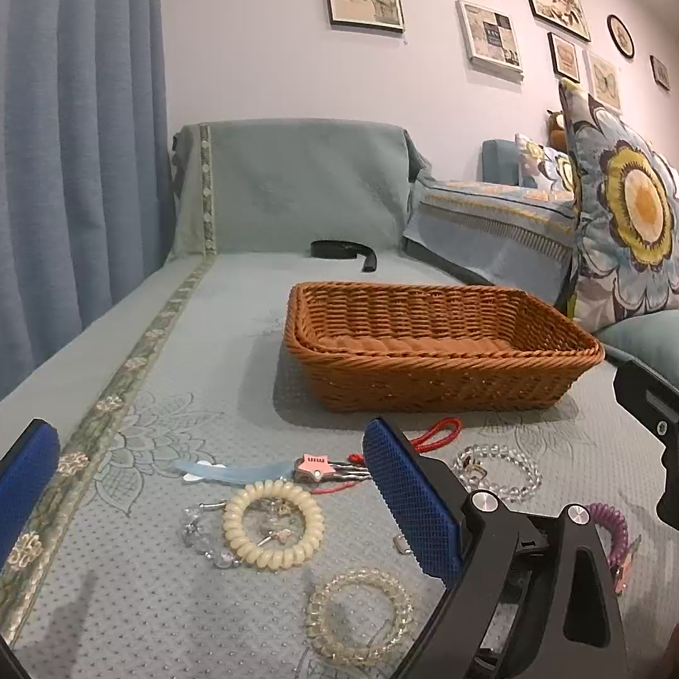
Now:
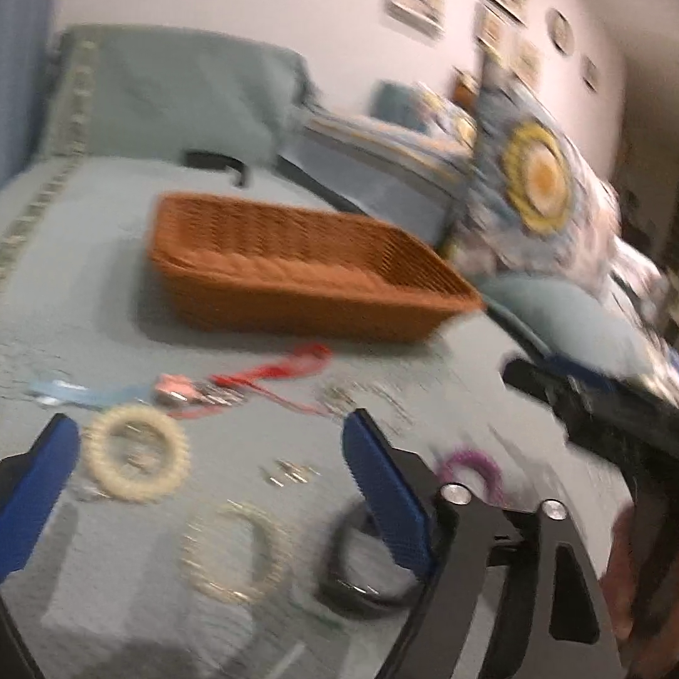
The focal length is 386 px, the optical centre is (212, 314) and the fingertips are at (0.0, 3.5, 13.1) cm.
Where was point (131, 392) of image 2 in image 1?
[272, 471]
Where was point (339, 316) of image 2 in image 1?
[468, 387]
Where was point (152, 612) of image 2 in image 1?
[270, 670]
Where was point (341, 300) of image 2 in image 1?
[466, 368]
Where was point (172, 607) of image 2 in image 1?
[290, 668]
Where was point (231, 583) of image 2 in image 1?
[349, 645]
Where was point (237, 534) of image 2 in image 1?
[362, 600]
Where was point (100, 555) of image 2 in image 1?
[230, 618]
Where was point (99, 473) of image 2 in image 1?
[237, 543]
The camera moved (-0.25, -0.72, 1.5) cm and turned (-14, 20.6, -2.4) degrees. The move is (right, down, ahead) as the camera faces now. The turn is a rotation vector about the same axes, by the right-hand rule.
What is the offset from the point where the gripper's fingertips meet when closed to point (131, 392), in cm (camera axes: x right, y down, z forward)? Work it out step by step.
Same point in image 1: (272, 471)
Lens distortion: too large to triangulate
Depth by eye ≈ 23.3 cm
Right of the camera = (x - centre x) * depth / focal length = (131 - 212) * 23.3 / 386 = -4.9 cm
Down from the camera = (y - centre y) * depth / focal length = (392 - 314) * 23.3 / 386 = 4.7 cm
Offset = (right, down, depth) - fingertips = (-4.9, 4.7, 23.3) - (0.0, 3.5, 13.1) = (-4.9, 1.2, 10.2) cm
Is that point where the fingertips would close? no
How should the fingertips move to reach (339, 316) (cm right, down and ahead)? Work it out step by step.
Same point in image 1: (468, 387)
Lens distortion: too large to triangulate
Depth by eye ≈ 28.3 cm
Right of the camera ≈ 9.7 cm
Down from the camera ≈ 0.2 cm
Offset = (right, down, depth) - fingertips = (9.7, 0.2, 28.3) - (0.0, 3.5, 13.1) = (9.7, -3.3, 15.2) cm
Is that point where the fingertips would close? no
